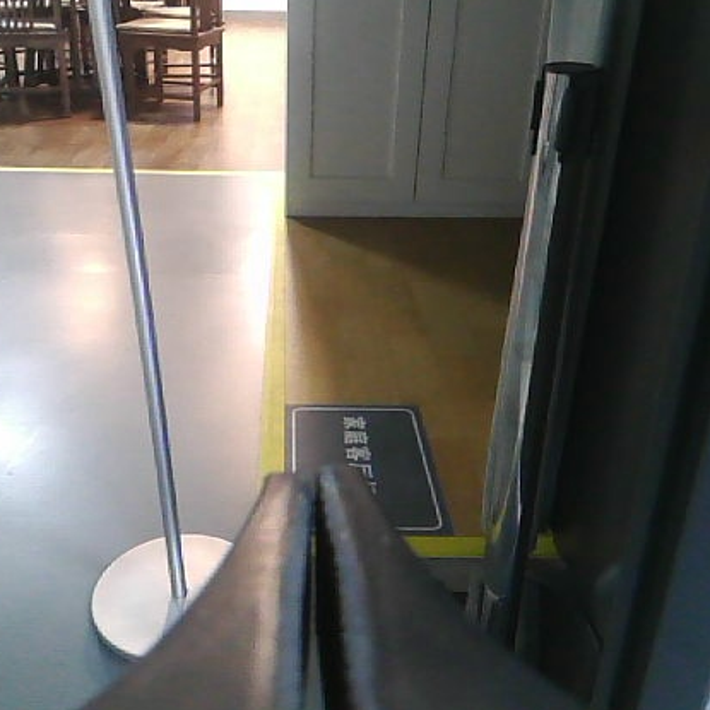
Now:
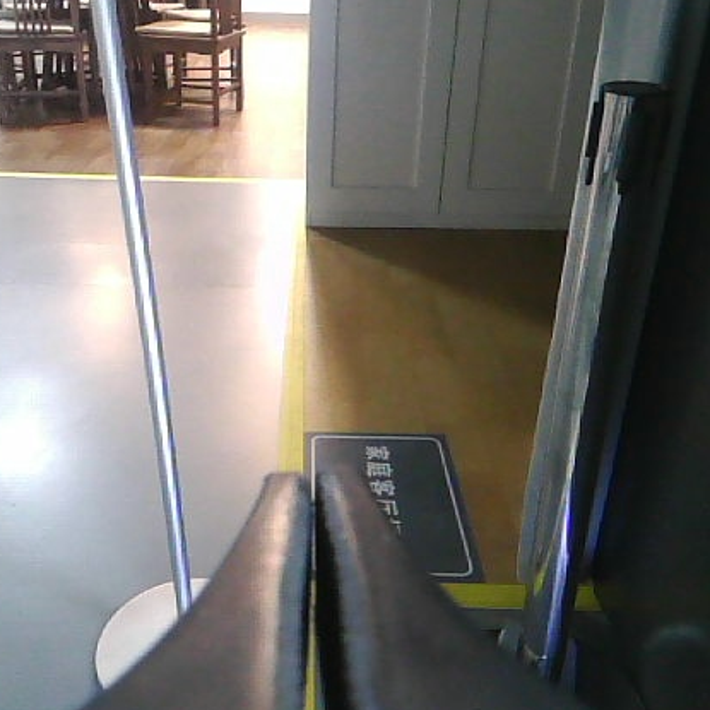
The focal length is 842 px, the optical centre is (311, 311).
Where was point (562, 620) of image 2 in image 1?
[517, 563]
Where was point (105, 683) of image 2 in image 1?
[99, 628]
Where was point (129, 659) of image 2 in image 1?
[124, 607]
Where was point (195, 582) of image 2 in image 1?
[185, 539]
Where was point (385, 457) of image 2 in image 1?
[362, 426]
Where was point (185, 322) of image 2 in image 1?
[169, 306]
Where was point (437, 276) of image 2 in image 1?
[411, 261]
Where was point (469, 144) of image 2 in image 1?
[442, 135]
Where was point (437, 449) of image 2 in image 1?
[410, 418]
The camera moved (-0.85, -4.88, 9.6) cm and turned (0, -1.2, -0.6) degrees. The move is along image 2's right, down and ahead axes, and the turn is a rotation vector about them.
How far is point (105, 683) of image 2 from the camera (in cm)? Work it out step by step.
Same point in image 1: (99, 628)
Lens distortion: small
Without the rotation = (99, 628) rotated by (0, 1.2, 0.6) degrees = (114, 624)
Disparity in y = 624 - 683 = -59 px
Pixels from centre = 624 - 311 = 313 px
Depth = (focal length * move down - pixels from centre * move ahead) / disparity = (842 * (-4.88) - 313 * 9.6) / (-59) = (-4108.96 - 3004.8) / (-59) = -7113.76 / (-59) = 120.6 cm
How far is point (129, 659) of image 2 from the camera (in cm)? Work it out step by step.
Same point in image 1: (124, 607)
Lens distortion: small
Without the rotation = (124, 607) rotated by (0, 1.2, 0.6) degrees = (139, 604)
Disparity in y = 604 - 659 = -55 px
Pixels from centre = 604 - 311 = 293 px
Depth = (focal length * move down - pixels from centre * move ahead) / disparity = (842 * (-4.88) - 293 * 9.6) / (-55) = (-4108.96 - 2812.8) / (-55) = -6921.76 / (-55) = 125.9 cm
